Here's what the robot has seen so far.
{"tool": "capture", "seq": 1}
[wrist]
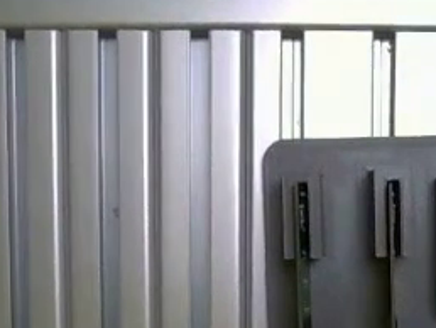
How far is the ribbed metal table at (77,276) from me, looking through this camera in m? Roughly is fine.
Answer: 0.30
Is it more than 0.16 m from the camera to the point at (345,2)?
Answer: Yes.
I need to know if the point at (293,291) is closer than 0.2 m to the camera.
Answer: No.
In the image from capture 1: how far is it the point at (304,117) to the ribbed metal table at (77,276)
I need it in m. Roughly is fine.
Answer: 0.12
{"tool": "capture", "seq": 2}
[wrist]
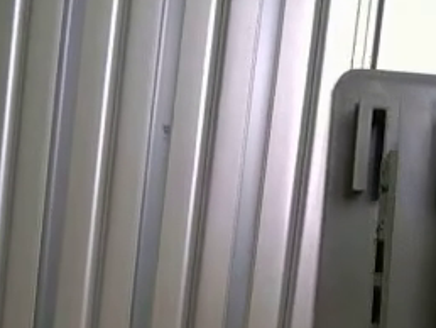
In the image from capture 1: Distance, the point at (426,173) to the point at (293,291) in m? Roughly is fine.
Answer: 0.08
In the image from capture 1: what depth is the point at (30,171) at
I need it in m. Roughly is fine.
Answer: 0.31
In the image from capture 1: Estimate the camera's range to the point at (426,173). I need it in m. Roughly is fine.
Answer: 0.28
